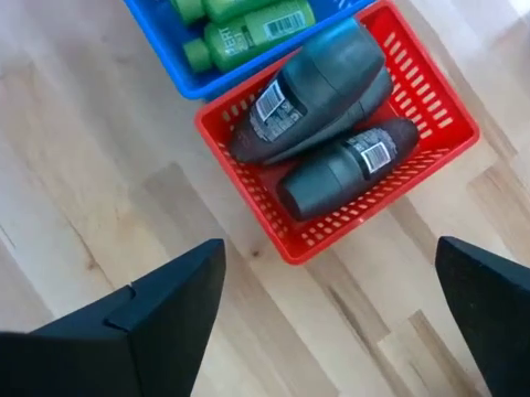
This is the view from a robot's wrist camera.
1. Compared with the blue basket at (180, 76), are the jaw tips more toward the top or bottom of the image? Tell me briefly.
The jaw tips are nearer the bottom of the image than the blue basket at (180, 76).
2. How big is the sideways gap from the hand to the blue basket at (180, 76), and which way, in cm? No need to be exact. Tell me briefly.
Estimate: 9 cm left.
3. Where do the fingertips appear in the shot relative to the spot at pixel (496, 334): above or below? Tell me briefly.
The fingertips appear above the spot at pixel (496, 334) in the shot.
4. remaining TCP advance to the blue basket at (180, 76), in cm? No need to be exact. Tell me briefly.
Around 14 cm to go.
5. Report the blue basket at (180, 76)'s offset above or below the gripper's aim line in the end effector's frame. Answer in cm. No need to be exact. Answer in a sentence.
It's 5 cm up in the gripper's frame.
